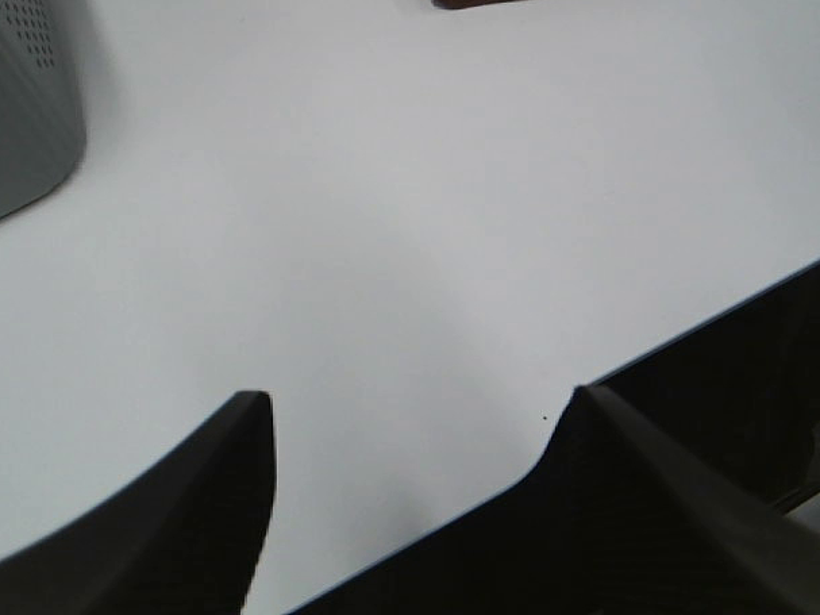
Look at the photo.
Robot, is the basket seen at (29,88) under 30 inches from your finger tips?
yes
